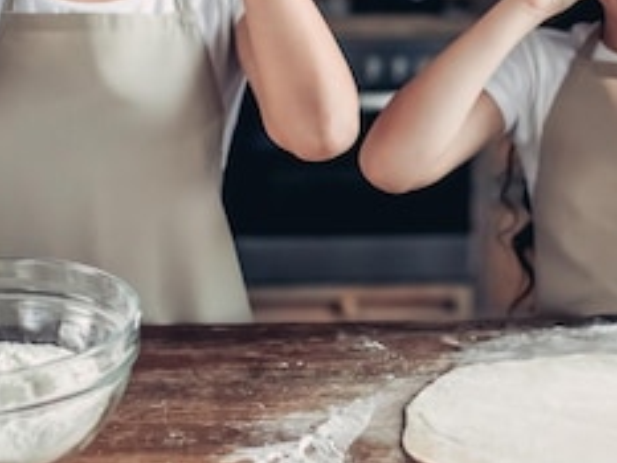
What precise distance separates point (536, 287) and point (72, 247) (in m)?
0.56

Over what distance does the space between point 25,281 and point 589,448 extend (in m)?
0.56

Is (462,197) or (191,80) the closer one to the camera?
(191,80)

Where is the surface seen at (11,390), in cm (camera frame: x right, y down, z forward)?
(-22, 12, 120)

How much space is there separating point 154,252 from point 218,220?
0.27 ft

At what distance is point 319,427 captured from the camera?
4.35ft

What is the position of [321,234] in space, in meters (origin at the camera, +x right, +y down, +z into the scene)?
(0.03, 0.01, 3.35)

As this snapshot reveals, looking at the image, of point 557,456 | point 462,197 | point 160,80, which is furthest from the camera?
point 462,197

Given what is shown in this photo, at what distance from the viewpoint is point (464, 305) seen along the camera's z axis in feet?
11.2

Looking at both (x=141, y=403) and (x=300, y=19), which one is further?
(x=300, y=19)

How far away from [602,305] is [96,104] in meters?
0.64

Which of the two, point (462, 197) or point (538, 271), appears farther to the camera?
point (462, 197)

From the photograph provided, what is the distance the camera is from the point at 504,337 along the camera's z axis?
5.01 feet

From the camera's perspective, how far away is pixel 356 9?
354 cm

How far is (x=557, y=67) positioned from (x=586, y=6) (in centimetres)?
17

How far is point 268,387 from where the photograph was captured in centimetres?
142

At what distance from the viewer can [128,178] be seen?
1.80m

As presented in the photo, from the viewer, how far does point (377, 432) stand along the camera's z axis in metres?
1.31

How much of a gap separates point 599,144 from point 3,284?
747 mm

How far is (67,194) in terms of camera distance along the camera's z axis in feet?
5.91

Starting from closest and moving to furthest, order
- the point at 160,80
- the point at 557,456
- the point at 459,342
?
the point at 557,456
the point at 459,342
the point at 160,80

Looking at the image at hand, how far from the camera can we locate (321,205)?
3336 mm

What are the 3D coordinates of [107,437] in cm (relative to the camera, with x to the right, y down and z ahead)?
(-17, 17, 132)
